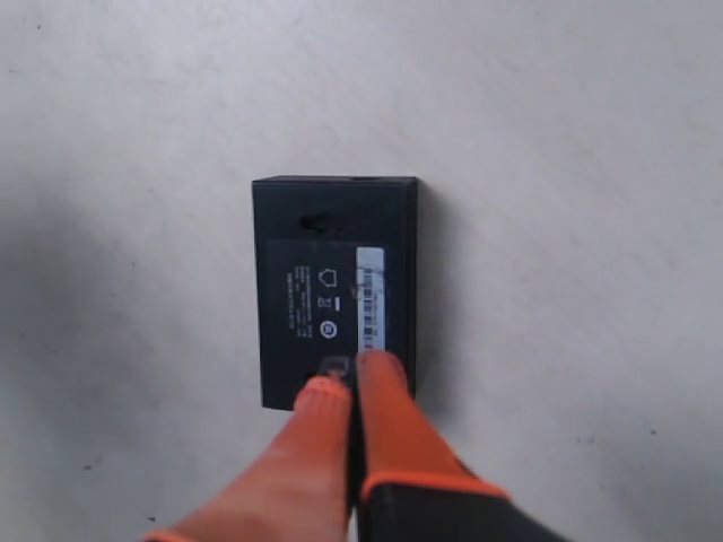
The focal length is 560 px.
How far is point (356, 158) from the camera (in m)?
0.192
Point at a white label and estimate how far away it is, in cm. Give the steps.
Pixel: (369, 259)
Edges: (370, 247), (370, 348)
Apparent size = 348 - 247 = 101 px
Actual size: about 3.3 cm
Distance = focal length * actual size / apparent size = 560 * 3.3 / 101 = 18.3 cm
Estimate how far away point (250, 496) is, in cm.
6.7
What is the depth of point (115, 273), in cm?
23.1
